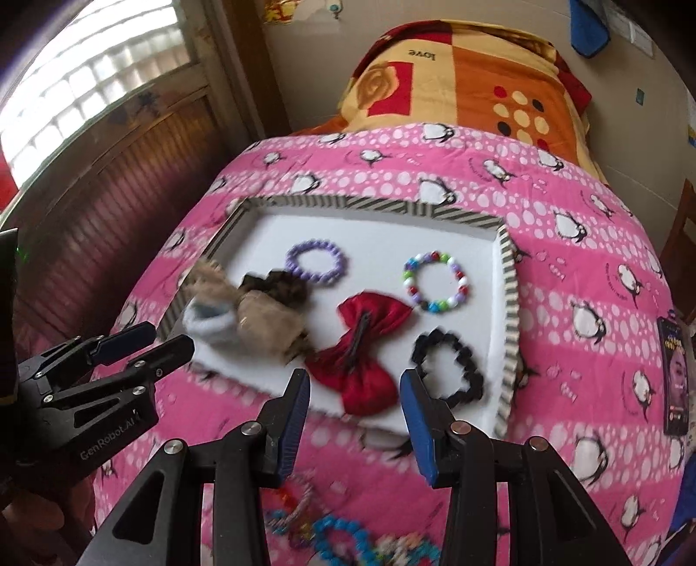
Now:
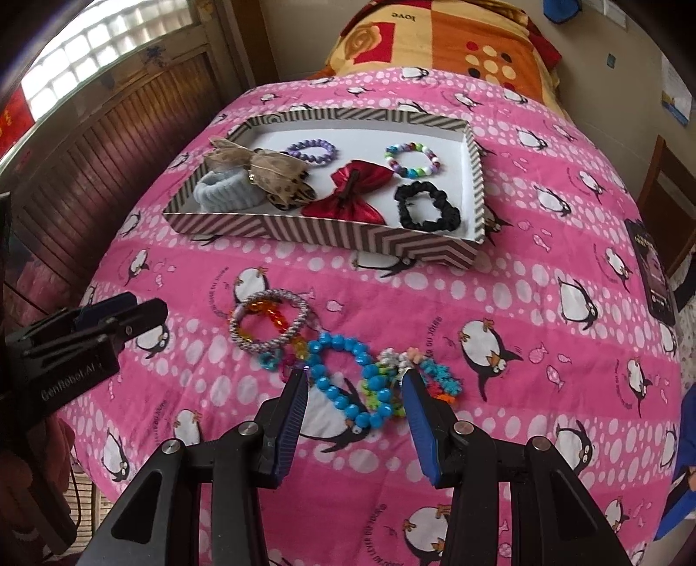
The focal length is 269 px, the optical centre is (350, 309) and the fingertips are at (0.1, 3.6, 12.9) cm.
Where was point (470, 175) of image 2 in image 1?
[502, 303]
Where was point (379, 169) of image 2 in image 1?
[395, 305]
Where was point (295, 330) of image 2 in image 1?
[300, 511]
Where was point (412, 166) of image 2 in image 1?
[435, 298]
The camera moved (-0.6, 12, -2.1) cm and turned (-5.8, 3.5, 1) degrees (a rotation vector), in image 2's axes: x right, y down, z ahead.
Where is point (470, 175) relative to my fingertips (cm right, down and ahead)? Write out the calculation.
Same point in image 1: (502, 303)
Lens distortion: too large to triangulate
Estimated depth ≈ 24.3 cm
Right of the camera ≈ 12.9 cm
Down from the camera ≈ -14.4 cm
From the fingertips = (right, down, depth) - fingertips = (12.9, -14.4, 24.3) - (0.1, 3.6, 12.9) = (12.8, -18.0, 11.4) cm
Between the fingers? no
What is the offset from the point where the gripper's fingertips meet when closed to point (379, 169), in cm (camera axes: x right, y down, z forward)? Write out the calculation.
Same point in image 1: (395, 305)
Lens distortion: too large to triangulate
Estimated depth ≈ 25.5 cm
Right of the camera ≈ 3.1 cm
Down from the camera ≈ -14.7 cm
From the fingertips = (right, down, depth) - fingertips = (3.1, -14.7, 25.5) - (0.1, 3.6, 12.9) = (3.0, -18.3, 12.6) cm
Between the fingers? no
